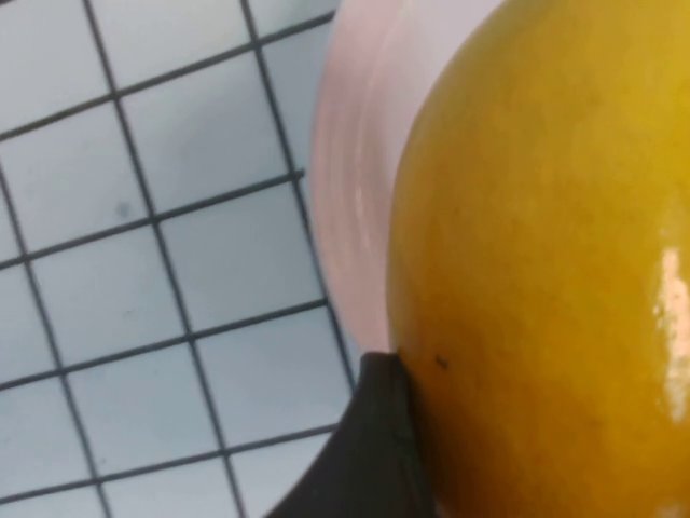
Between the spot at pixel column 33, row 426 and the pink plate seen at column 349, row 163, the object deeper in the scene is the spot at pixel column 33, row 426.
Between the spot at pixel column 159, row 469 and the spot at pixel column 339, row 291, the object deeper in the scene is the spot at pixel column 159, row 469.
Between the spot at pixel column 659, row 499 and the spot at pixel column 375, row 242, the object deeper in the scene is the spot at pixel column 375, row 242.
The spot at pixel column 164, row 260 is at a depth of 0.206 metres.
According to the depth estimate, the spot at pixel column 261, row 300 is 0.201 metres from the camera.
